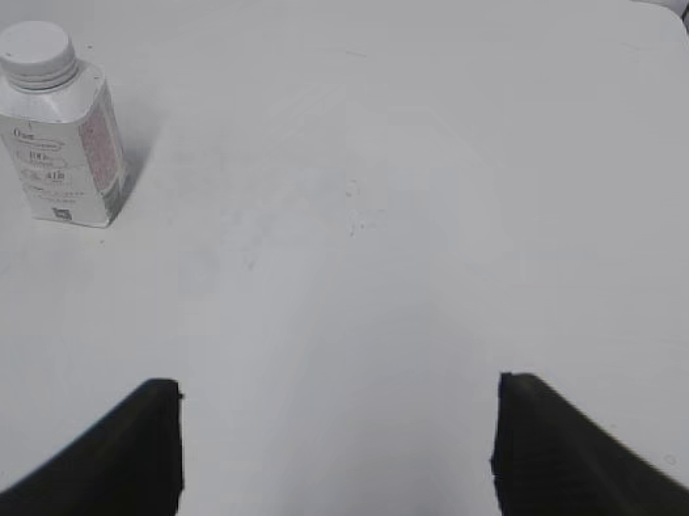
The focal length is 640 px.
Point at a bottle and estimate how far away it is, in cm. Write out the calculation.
Pixel: (56, 152)
Edge pixels: (4, 144), (113, 108)
Size in the image = √((113 - 4)² + (144 - 108)²) = 115 px
Actual size ≈ 6.7 cm
Distance = focal length × actual size / size in the image = 640 × 6.7 / 115 = 37.3 cm
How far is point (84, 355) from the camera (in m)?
0.388
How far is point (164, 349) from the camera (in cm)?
39.5
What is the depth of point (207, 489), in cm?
34.7
